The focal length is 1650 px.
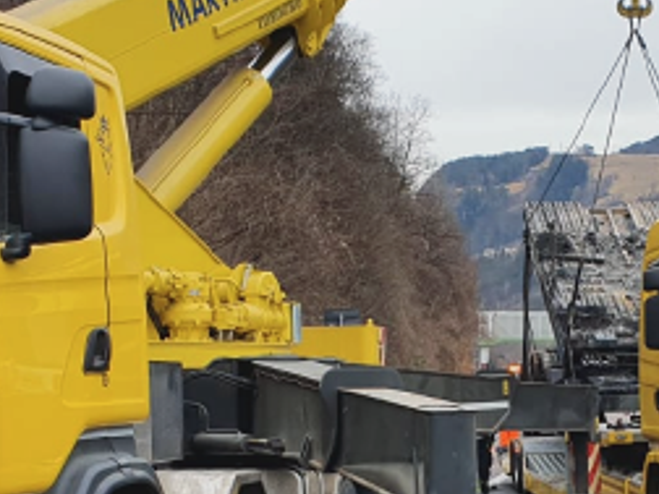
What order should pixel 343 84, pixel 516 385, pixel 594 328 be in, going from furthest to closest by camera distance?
pixel 343 84 > pixel 594 328 > pixel 516 385

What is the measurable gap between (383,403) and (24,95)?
274 cm

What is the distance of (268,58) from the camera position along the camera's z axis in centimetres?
1250

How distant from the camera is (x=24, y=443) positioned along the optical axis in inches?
233

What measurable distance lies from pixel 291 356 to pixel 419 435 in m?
3.51

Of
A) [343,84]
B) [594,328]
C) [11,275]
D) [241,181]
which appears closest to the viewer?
[11,275]

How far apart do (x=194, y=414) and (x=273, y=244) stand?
2262 centimetres

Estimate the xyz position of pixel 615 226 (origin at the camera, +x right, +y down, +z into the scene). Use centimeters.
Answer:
(327, -24, 1872)

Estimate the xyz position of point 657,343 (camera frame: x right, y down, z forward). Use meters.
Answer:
(2.29, 0.68, 11.43)

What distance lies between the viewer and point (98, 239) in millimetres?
6841

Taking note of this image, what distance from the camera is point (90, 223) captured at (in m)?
6.11

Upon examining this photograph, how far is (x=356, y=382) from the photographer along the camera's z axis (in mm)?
9609

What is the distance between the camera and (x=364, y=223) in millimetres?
44252

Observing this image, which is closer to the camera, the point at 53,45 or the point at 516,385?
the point at 53,45

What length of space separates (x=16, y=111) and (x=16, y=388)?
1020mm

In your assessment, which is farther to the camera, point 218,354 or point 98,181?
point 218,354

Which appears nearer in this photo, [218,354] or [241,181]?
[218,354]

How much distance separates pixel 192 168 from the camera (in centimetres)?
1134

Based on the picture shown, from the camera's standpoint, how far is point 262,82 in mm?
12195

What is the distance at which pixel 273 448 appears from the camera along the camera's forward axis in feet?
30.0

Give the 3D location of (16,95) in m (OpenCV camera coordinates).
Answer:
(-1.13, -0.55, 6.12)

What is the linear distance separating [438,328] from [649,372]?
47.6 meters

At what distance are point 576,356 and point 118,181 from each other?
10.8 meters
